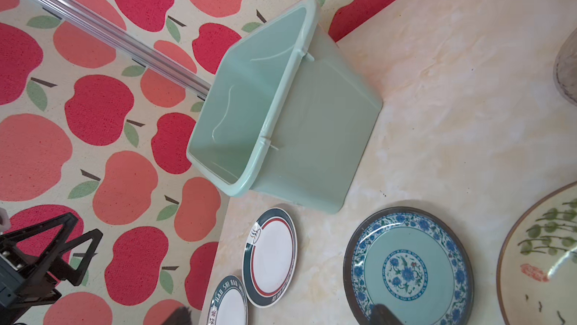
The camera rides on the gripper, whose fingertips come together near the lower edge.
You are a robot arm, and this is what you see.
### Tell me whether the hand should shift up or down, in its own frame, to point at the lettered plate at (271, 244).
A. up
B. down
B.

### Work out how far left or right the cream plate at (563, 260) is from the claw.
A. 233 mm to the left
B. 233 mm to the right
B.

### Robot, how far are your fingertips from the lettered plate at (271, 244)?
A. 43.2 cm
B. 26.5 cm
A.

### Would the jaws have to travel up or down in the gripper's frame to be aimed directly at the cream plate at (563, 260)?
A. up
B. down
B.

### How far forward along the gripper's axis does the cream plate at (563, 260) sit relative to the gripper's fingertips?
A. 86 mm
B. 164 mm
A.

